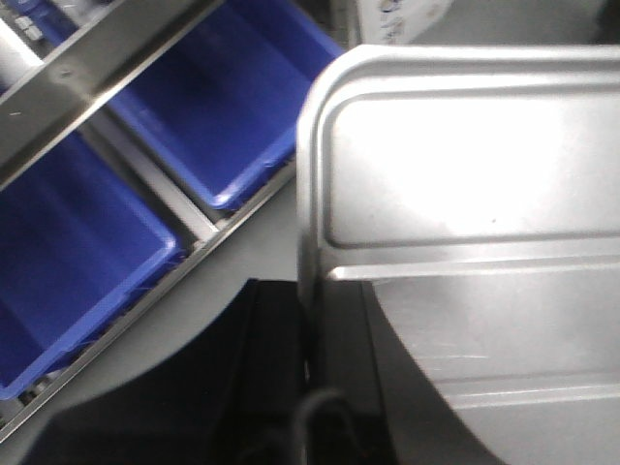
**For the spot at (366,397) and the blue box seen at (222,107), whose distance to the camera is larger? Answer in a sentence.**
Ranking the spot at (366,397) and the blue box seen at (222,107) by depth, the farther comes out as the blue box seen at (222,107).

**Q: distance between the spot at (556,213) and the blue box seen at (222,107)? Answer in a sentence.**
As the crow flies, the spot at (556,213) to the blue box seen at (222,107) is 83.7 centimetres.

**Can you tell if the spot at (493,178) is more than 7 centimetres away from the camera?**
yep

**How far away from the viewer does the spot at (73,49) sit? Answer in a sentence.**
The distance from the camera to the spot at (73,49) comes out to 36.3 centimetres.

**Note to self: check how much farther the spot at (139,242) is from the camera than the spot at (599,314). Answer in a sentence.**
Behind the spot at (599,314), at a greater camera distance, sits the spot at (139,242), by 69.1 centimetres.

